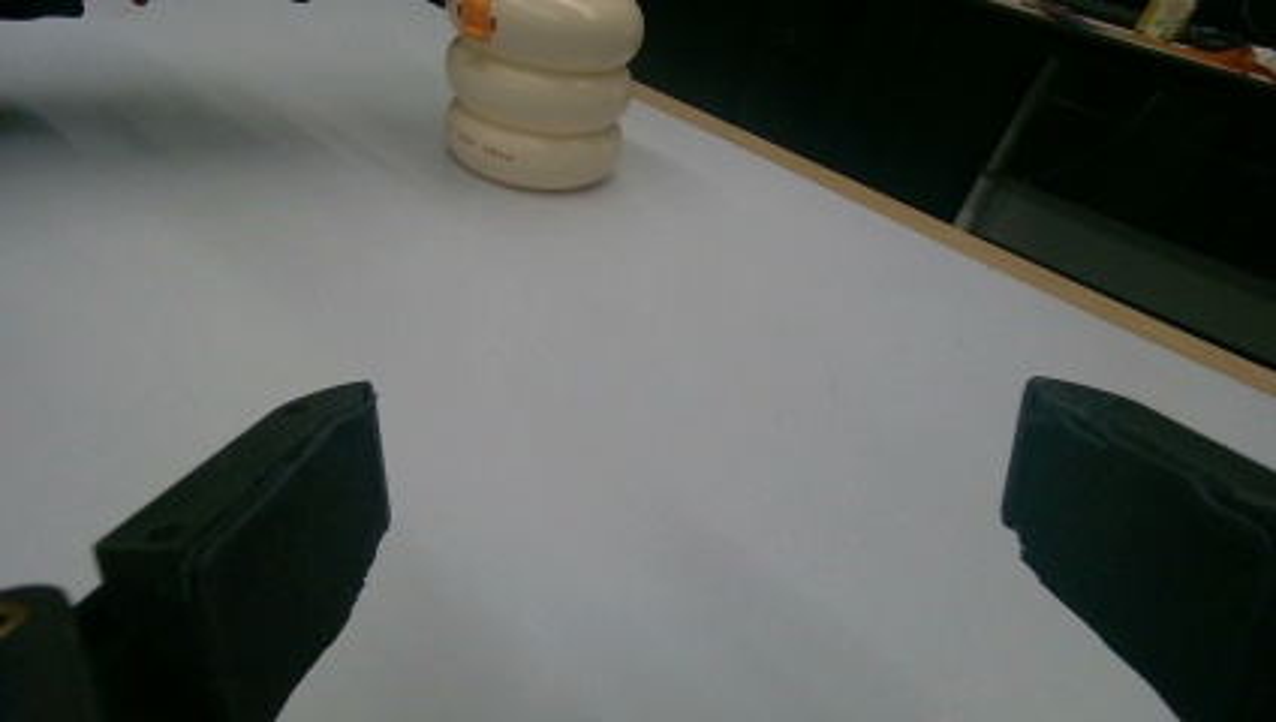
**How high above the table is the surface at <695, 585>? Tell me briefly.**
Measured up from the table, the surface at <695, 585> is at 0.0 cm.

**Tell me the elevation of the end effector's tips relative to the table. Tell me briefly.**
The fingertips are 9.1 cm off the table.

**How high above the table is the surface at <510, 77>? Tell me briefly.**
The surface at <510, 77> is 5.9 cm above the table.

